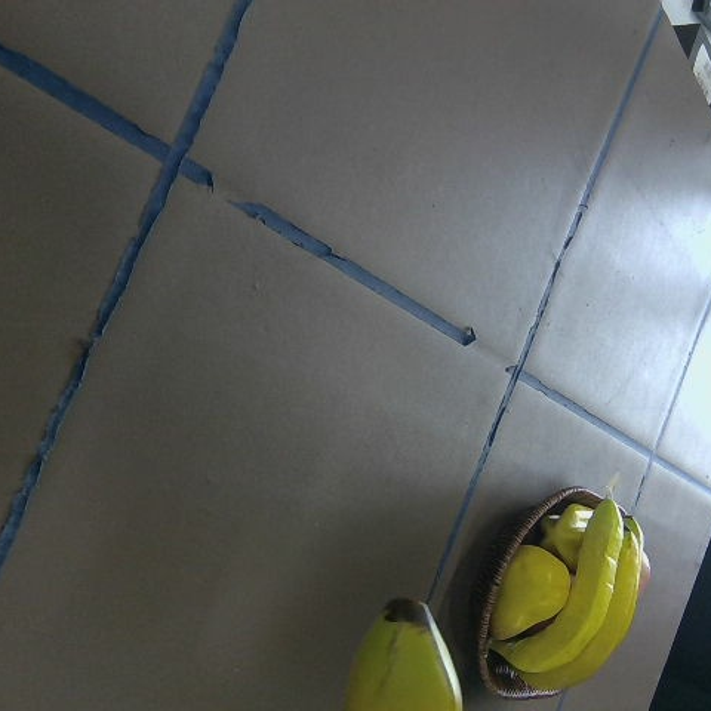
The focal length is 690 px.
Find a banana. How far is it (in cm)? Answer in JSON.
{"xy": [562, 640], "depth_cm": 64.5}
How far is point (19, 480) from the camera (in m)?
0.348
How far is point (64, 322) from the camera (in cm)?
34.6
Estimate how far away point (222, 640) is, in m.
0.469
